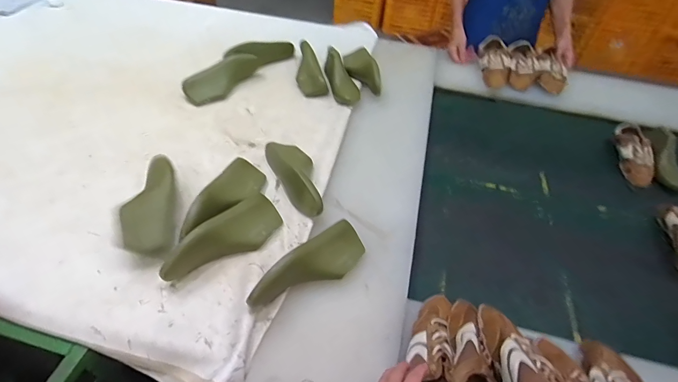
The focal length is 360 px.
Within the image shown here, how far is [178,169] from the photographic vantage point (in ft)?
2.942

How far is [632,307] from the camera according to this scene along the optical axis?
0.797 metres

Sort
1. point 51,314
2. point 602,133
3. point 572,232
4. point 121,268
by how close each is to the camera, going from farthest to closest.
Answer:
point 602,133 → point 572,232 → point 121,268 → point 51,314

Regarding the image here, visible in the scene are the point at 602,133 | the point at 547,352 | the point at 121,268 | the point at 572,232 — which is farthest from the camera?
the point at 602,133

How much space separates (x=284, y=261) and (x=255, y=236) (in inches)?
4.55

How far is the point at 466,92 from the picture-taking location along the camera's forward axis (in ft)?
4.282

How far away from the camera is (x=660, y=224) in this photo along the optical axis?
956 mm

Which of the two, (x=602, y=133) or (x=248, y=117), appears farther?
(x=602, y=133)

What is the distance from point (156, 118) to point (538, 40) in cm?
145.1

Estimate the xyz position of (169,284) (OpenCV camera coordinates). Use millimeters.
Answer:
(-329, 181, 698)

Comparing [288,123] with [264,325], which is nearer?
[264,325]

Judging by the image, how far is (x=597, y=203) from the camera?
1004 mm

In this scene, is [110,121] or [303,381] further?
[110,121]

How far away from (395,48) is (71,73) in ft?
3.667

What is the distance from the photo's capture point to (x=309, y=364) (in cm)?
60.5

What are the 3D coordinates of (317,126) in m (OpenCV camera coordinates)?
(-0.061, -0.186, 1.045)

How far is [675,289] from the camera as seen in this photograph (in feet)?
2.766

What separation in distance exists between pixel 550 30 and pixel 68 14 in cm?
196.2

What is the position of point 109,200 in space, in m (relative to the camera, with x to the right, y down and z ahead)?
(-0.528, 0.022, 0.829)

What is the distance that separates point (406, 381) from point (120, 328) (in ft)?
1.630

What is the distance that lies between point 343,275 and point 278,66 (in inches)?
32.82

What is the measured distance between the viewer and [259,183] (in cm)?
86.3

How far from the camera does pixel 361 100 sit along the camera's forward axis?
1.120 m
